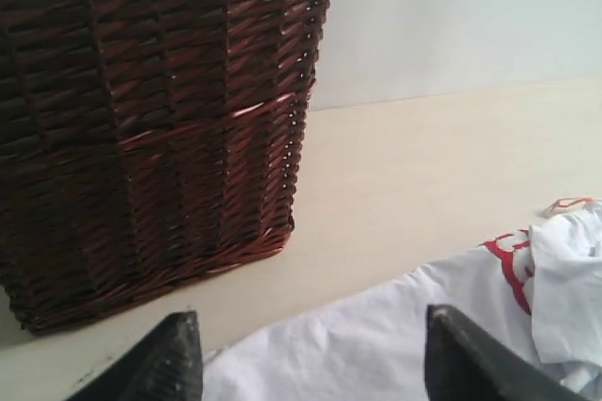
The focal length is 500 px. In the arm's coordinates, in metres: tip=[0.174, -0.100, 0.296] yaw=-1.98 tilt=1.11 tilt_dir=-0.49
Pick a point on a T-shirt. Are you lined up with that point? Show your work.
T-shirt: pixel (337, 386)
Spot straight below the gripper: below the image
Error right in the image ≈ 0.081 m
Error up in the image ≈ 0.131 m
Image right, in the arm's axes = (cos(yaw), sin(yaw)) = (cos(-1.98), sin(-1.98)) = (-0.398, -0.917)
Image up, in the arm's axes = (-sin(yaw), cos(yaw)) = (0.917, -0.398)
Move = error right × image right + error up × image up = 0.081 × (-0.398, -0.917) + 0.131 × (0.917, -0.398) = (0.088, -0.126) m
Goal = tip + move = (0.174, -0.100) + (0.088, -0.126) = (0.262, -0.226) m
Distance to move = √(0.088² + (-0.126)²) = 0.154 m
Lined up (within 0.02 m)? 0.154 ≥ 0.02, so no
